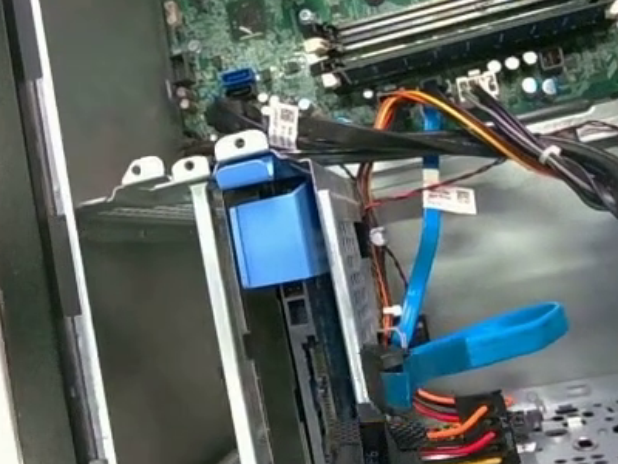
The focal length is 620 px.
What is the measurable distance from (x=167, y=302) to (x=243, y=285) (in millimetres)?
115

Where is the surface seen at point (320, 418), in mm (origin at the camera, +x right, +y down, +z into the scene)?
(4, 58, 192)

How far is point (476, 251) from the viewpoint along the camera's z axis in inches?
13.02

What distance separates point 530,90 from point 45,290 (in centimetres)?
23.7

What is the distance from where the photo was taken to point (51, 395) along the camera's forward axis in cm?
18.9

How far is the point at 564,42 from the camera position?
0.302 m

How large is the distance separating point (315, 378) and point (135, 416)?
0.284 feet

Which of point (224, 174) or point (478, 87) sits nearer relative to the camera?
point (224, 174)

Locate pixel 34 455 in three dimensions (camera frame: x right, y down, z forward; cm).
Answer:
(-8.3, 6.8, 19.0)

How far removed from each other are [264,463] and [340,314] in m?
0.053

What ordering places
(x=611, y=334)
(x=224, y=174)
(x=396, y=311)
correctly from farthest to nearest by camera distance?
(x=611, y=334), (x=396, y=311), (x=224, y=174)

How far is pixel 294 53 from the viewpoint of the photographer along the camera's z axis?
33.6 cm

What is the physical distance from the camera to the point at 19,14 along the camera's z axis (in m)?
0.199

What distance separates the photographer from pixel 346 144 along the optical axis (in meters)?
0.264

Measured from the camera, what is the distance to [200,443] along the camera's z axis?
29.1cm

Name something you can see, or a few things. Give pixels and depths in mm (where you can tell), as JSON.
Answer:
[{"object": "disk", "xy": [314, 353], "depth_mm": 192}, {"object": "blue data cable", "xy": [479, 337]}]

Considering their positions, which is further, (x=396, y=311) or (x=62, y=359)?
(x=396, y=311)

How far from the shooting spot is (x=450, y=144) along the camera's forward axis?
0.871 ft
